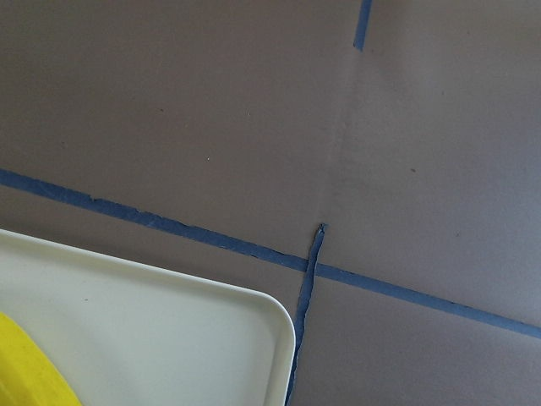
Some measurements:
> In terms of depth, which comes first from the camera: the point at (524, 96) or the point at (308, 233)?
the point at (308, 233)
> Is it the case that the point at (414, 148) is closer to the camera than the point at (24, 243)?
nope
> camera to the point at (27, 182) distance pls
256 millimeters
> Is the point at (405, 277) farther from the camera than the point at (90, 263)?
yep
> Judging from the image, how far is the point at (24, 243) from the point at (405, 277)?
285 millimeters
